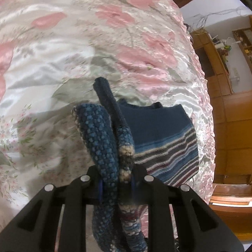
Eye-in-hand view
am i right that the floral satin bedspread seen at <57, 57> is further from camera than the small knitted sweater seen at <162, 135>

no

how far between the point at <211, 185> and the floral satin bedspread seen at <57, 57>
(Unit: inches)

Around 41.4 in, point to point.

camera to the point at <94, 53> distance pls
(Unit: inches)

That's 8.4 in.

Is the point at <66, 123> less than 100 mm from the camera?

no

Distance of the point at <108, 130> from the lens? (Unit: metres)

I'd say 0.092 m.

